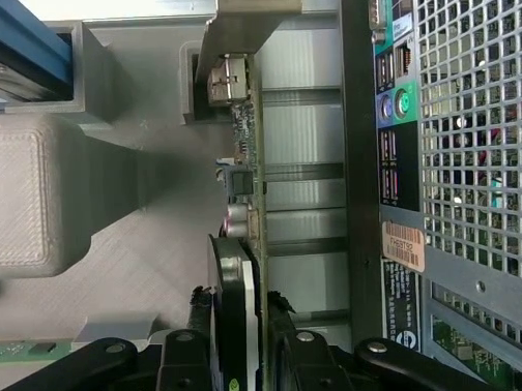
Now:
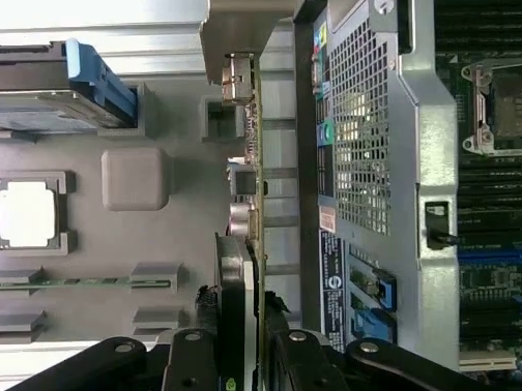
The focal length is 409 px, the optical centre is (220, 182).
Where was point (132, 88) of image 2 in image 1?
[62, 33]
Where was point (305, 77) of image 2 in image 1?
[356, 19]
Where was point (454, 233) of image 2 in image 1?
out of view
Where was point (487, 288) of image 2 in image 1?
out of view
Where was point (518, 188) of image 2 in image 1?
out of view
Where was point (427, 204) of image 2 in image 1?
out of view
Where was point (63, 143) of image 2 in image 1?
out of view
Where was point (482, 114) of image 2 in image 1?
out of view
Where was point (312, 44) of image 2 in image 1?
out of view
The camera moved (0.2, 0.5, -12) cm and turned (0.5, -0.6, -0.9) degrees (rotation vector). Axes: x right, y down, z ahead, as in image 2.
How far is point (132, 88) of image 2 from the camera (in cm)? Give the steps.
Same point in image 1: (62, 33)
Lens distortion: small
Corrected for the turn = (62, 33) rotated by (-0.5, 0.6, 0.9) degrees = (70, 35)
Shift in x = 70 - 132 = -62 px
Pixels from centre = 70 - 220 = -150 px
Depth = (focal length × move right - pixels from centre × move ahead) / shift = (409 × 0.2 - (-150) × (-12)) / (-62) = (81.8 - 1800) / (-62) = -1718.2 / (-62) = 27.7 cm
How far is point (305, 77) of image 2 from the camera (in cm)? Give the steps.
Same point in image 1: (356, 19)
Lens distortion: small
Corrected for the turn = (356, 19) rotated by (-0.5, 0.6, 0.9) degrees = (363, 25)
Shift in x = 363 - 305 = 58 px
Pixels from centre = 363 - 220 = 143 px
Depth = (focal length × move right - pixels from centre × move ahead) / shift = (409 × 0.2 - 143 × (-12)) / 58 = (81.8 - (-1716)) / 58 = 1797.8 / 58 = 31.0 cm
